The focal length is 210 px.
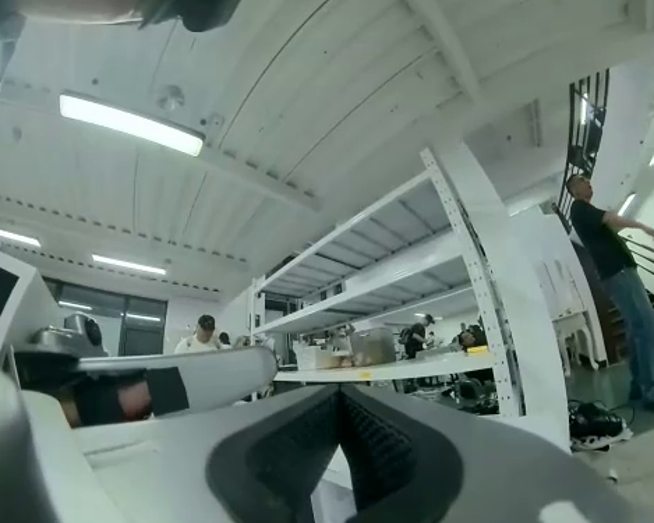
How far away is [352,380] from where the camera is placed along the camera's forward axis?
940 millimetres

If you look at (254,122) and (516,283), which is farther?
(254,122)

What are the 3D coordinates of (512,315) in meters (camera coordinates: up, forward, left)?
(-0.253, 0.797, -0.921)

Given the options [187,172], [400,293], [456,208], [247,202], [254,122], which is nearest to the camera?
[456,208]

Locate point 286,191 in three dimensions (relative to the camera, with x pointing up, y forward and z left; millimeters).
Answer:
(732, 2178, 427)

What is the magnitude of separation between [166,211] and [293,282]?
1.894m

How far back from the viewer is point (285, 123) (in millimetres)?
1624

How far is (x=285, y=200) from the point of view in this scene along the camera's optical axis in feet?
7.115

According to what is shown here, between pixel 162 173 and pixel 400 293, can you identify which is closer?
pixel 400 293

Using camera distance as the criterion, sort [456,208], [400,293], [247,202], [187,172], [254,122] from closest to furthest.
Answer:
[456,208] → [400,293] → [254,122] → [187,172] → [247,202]

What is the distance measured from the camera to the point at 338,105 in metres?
1.511

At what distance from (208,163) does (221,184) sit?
1.572 ft

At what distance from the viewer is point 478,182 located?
3.595 ft

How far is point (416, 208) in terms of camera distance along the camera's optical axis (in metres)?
1.152

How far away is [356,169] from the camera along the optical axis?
2120 mm

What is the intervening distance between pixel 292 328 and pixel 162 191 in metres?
2.078

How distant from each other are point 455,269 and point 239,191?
2.230m

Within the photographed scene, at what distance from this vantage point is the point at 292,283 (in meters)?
2.020

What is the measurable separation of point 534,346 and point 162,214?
3612 millimetres

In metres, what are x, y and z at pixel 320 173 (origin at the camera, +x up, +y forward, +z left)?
(0.917, 2.143, 0.081)

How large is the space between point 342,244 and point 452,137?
1.166 meters

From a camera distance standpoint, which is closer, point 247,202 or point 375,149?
point 375,149

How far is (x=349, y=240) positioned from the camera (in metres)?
1.418
